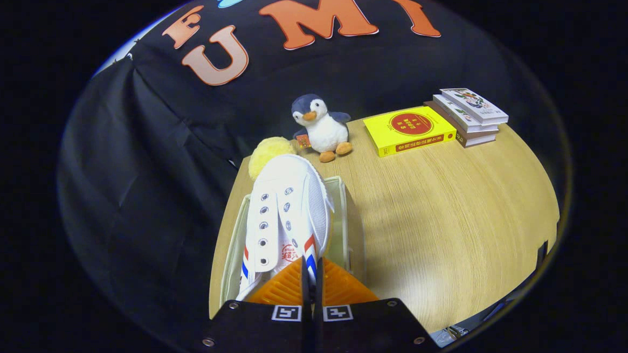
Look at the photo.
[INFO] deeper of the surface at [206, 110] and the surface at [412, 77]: The surface at [206, 110]
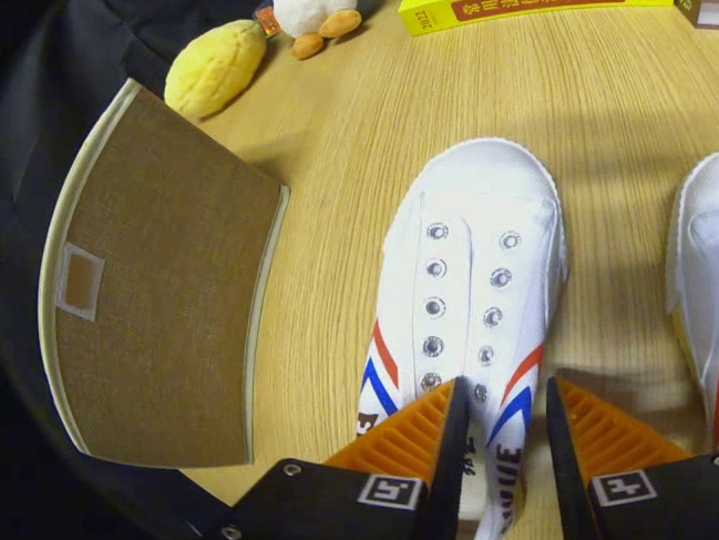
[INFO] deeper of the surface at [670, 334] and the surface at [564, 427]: The surface at [670, 334]
